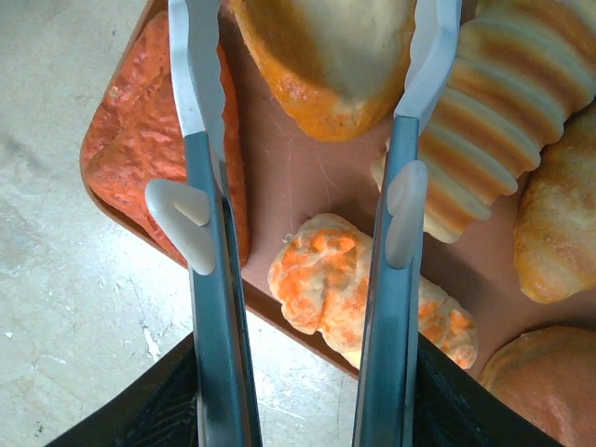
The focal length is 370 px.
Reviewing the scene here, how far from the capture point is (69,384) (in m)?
0.260

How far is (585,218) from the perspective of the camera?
16.1 centimetres

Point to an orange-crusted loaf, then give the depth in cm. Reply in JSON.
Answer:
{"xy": [326, 65], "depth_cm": 14.5}

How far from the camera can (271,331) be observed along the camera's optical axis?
231 mm

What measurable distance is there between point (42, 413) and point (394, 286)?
31.3 cm

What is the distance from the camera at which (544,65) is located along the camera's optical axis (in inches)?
5.86

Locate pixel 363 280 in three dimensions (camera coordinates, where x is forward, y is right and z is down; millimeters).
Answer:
(171, 31, 28)

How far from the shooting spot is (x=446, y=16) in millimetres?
90

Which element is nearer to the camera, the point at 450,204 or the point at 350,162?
the point at 450,204

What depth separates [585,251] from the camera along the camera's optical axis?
165mm

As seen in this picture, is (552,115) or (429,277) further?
(429,277)

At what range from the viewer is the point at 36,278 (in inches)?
9.84

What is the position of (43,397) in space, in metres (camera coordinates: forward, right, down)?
(0.265, -0.187, 0.129)

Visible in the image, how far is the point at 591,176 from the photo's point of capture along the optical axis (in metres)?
0.157

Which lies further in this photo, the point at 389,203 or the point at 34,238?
the point at 34,238

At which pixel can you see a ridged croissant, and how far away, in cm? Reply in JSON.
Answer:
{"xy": [503, 103], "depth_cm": 15.4}

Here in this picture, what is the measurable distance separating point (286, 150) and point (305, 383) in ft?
0.484

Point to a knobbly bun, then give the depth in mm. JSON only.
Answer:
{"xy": [354, 280], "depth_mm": 172}

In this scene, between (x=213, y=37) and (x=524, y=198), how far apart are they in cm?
16.9

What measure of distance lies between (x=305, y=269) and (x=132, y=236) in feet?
0.414
